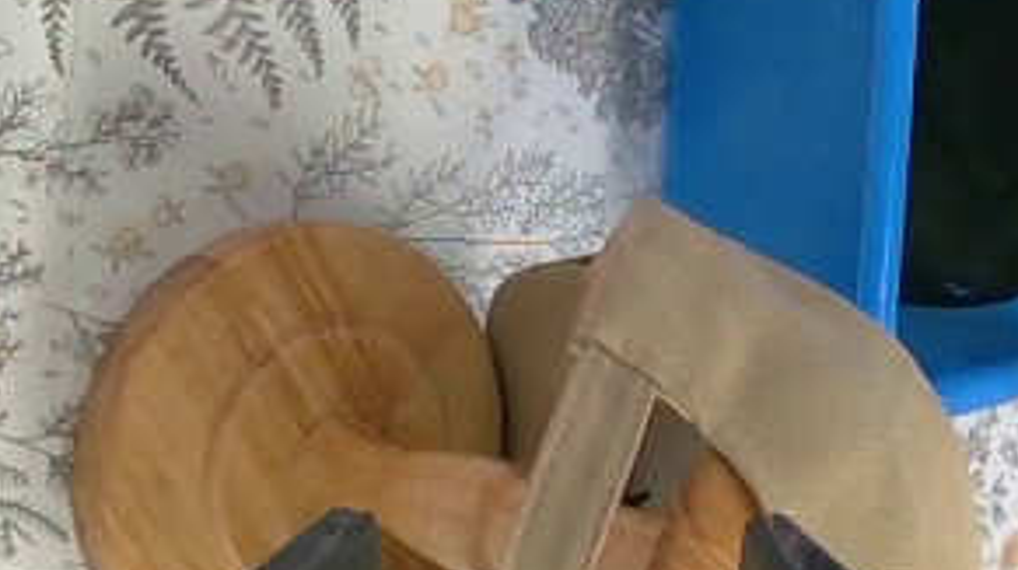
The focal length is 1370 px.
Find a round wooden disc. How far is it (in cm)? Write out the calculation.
Pixel: (285, 330)
Endpoints: (75, 501), (457, 290)
Size in pixels = sqrt((457 - 75)**2 + (501 - 290)**2) = 436 px
Physical size ~ 13.6 cm
Depth = focal length * physical size / size in pixels = 1370 * 13.6 / 436 = 42.7 cm
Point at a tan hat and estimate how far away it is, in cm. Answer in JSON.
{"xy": [666, 347], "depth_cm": 28.2}
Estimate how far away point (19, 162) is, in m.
0.374
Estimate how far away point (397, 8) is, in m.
0.461
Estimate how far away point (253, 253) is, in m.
0.411
